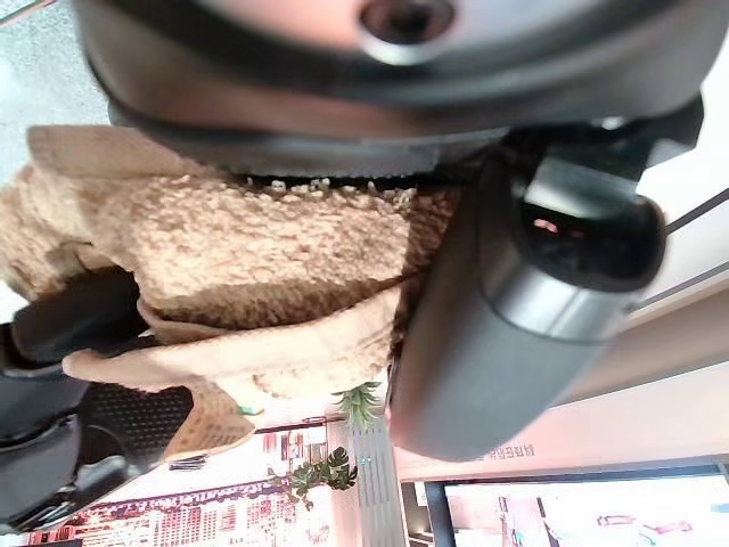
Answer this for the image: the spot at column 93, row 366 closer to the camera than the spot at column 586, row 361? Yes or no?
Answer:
No
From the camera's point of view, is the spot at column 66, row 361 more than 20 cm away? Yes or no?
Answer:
No
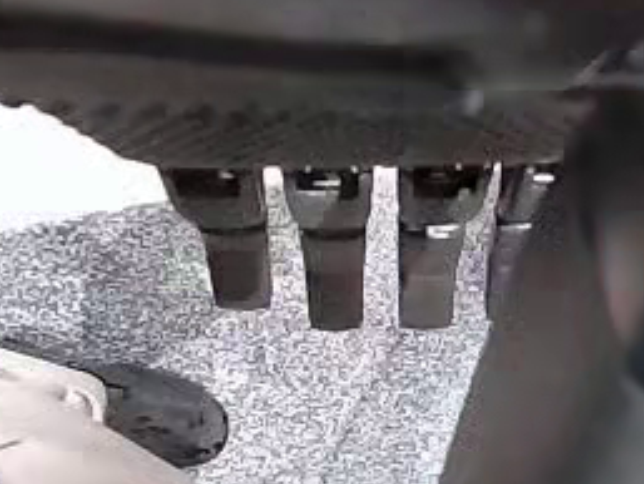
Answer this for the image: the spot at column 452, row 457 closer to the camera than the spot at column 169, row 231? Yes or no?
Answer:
Yes
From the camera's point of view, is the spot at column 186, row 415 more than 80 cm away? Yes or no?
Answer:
No
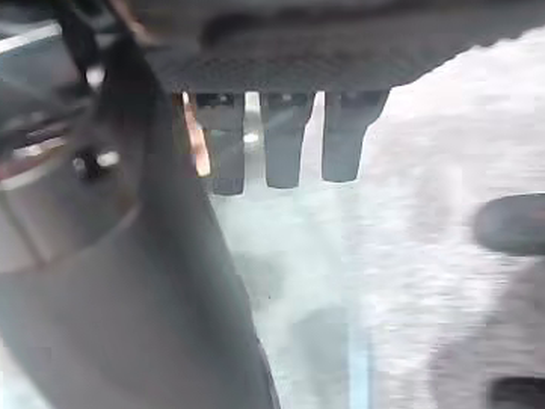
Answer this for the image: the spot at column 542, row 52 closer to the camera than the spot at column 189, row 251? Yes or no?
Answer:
No
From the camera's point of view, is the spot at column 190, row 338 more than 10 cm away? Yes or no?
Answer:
No
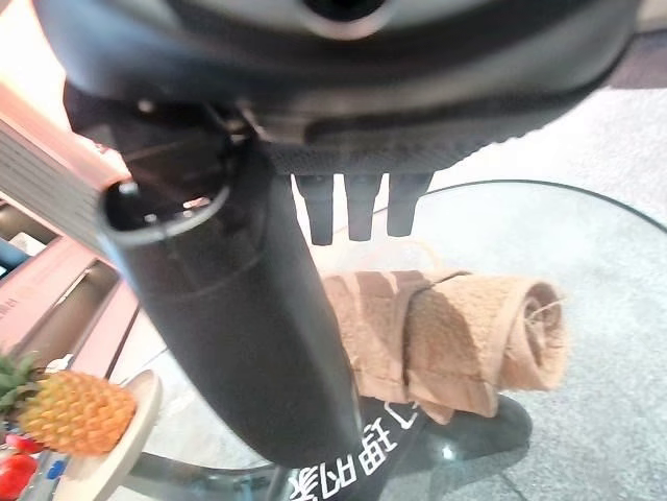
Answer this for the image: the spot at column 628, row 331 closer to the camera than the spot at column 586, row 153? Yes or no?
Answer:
Yes
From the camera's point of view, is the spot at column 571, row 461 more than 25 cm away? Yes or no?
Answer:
Yes
